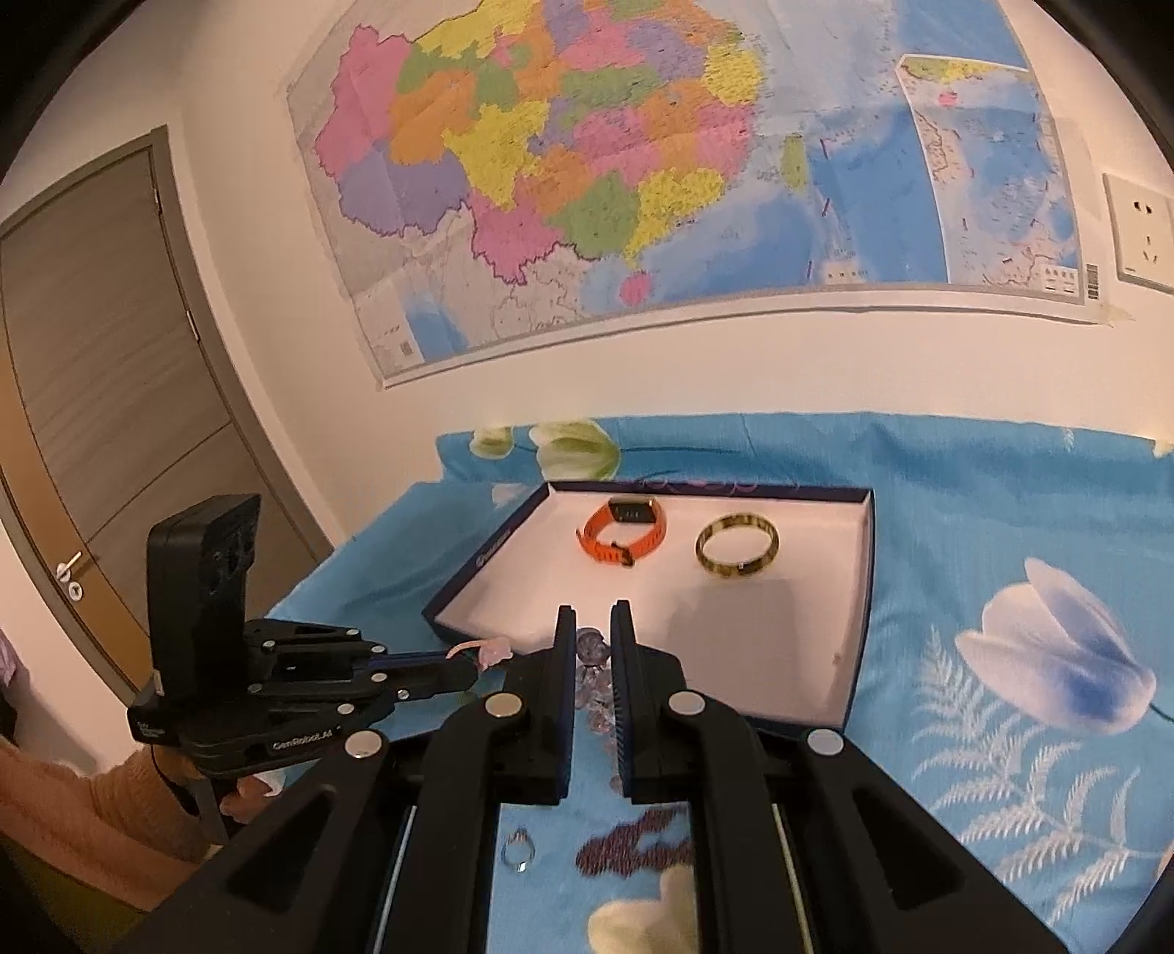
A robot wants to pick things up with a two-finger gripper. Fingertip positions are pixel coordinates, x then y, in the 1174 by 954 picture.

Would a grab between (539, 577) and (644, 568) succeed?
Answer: No

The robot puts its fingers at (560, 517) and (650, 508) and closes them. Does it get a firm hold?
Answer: No

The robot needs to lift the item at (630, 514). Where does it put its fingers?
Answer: [[572, 544], [674, 534]]

